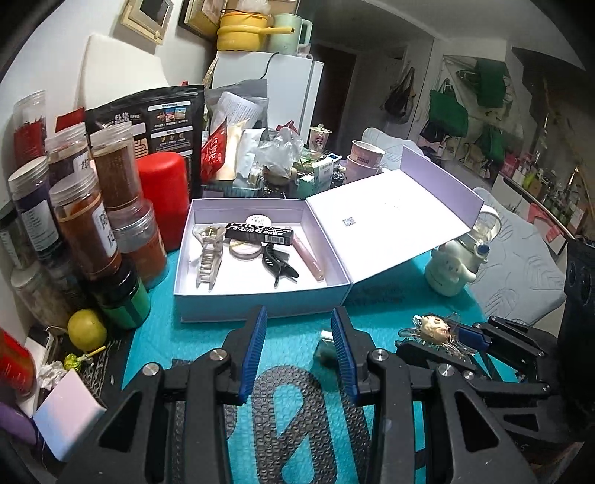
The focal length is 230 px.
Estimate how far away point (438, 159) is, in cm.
171.7
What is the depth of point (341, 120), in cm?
337.8
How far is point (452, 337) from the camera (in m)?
0.116
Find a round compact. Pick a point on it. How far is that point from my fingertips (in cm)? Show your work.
Where the fingertips would meet: at (295, 311), depth ≈ 13.1 cm
Round compact: at (244, 251), depth ≈ 36.6 cm
Forward = object depth - fingertip depth = 36.6 - 13.1 = 23.5 cm
Right of the fingertips ≈ -8.3 cm
Down from the fingertips ≈ -3.6 cm
Straight-line distance = √(forward² + right² + down²) = √(23.5² + (-8.3)² + (-3.6)²) = 25.2 cm
